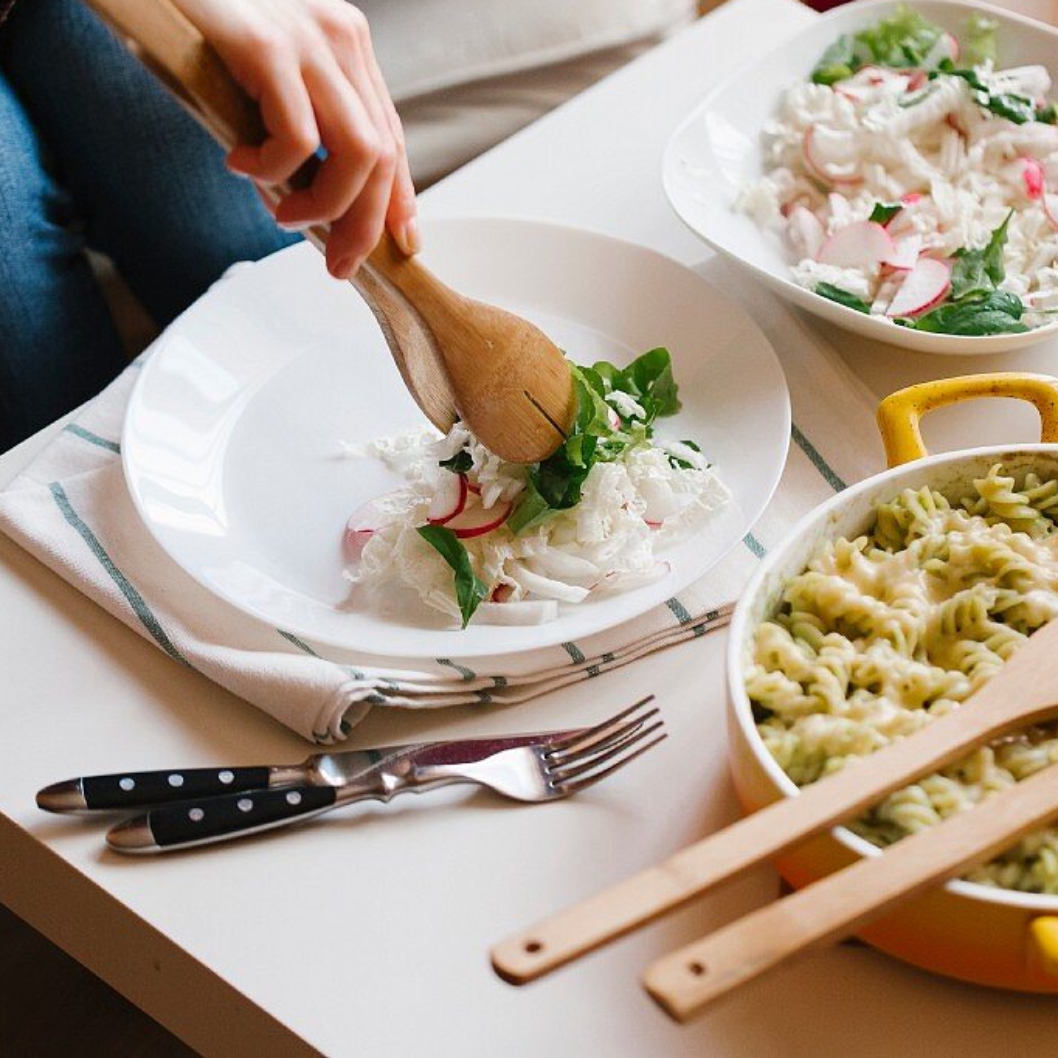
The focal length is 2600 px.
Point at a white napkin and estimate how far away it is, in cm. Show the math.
Pixel: (338, 684)
Edge pixels: (24, 548), (877, 466)
Span in the image = sqrt((877 - 24)^2 + (548 - 466)^2) = 857 px
Physical span: about 33.8 cm
Distance = focal length * physical span / span in the image = 2600 * 33.8 / 857 = 102.5 cm
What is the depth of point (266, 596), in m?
1.002
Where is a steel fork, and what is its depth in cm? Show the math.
Pixel: (405, 779)
Edge pixels: (107, 840), (661, 737)
Span in the image = sqrt((661 - 107)^2 + (840 - 737)^2) = 563 px
Physical span: about 20.5 cm
Distance = focal length * physical span / span in the image = 2600 * 20.5 / 563 = 94.7 cm
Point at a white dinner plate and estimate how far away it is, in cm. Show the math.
Pixel: (343, 383)
Edge pixels: (129, 470), (773, 359)
Span in the image = sqrt((773 - 129)^2 + (470 - 359)^2) = 653 px
Physical span: about 27.7 cm
Distance = focal length * physical span / span in the image = 2600 * 27.7 / 653 = 110.3 cm
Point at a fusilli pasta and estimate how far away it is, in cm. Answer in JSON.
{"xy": [976, 615], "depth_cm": 90.5}
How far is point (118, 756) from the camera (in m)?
0.974
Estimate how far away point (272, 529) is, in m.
1.047
